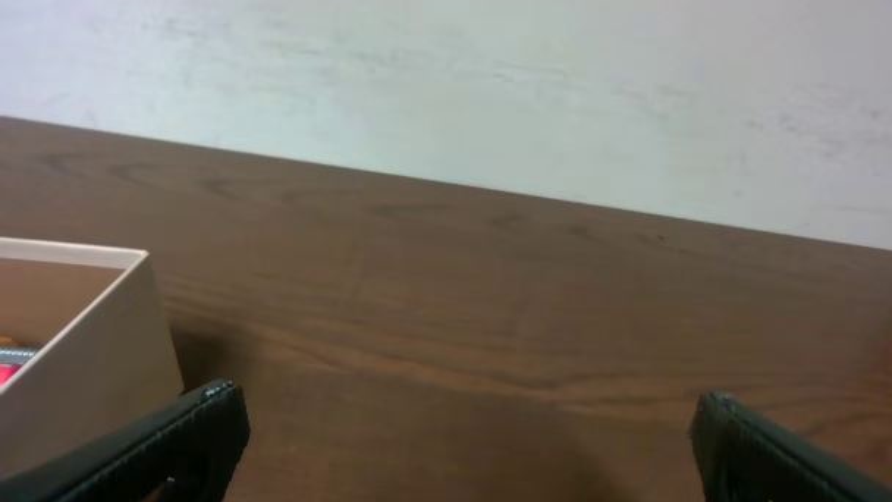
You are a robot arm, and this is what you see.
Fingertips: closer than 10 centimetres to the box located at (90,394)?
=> No
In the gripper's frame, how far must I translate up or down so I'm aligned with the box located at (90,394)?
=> Down: 6.9 centimetres
